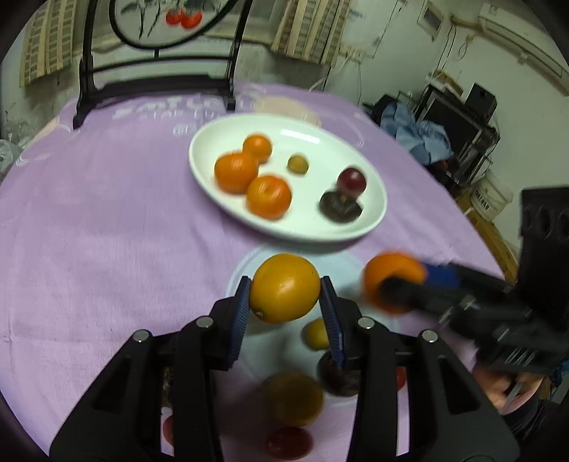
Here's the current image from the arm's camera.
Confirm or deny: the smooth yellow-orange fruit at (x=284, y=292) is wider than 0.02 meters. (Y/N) Y
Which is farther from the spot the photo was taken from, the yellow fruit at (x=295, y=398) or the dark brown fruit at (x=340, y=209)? dark brown fruit
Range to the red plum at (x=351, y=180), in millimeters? 261
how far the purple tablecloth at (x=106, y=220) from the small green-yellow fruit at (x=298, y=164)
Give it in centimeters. 23.2
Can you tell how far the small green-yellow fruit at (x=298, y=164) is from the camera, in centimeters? 27.0
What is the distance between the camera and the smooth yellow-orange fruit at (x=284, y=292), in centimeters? 10.1
